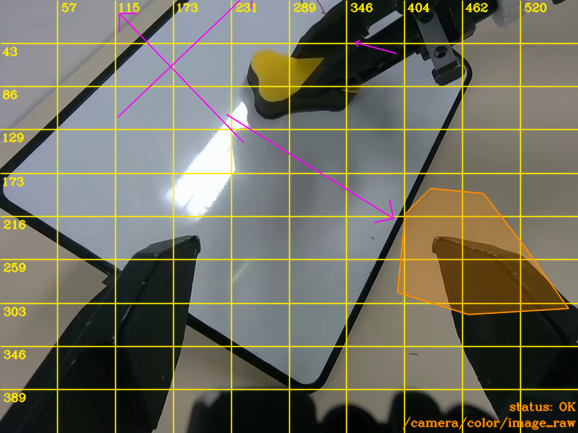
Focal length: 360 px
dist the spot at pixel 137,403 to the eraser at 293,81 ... 185 millimeters.
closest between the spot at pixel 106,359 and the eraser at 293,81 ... The spot at pixel 106,359.
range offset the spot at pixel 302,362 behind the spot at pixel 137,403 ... 120 millimeters.
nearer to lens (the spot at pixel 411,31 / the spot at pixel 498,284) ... The spot at pixel 498,284.
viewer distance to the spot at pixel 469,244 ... 90 millimeters.
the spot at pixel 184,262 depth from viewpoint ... 93 millimeters.
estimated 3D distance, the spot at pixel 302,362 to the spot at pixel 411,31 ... 181 millimeters.
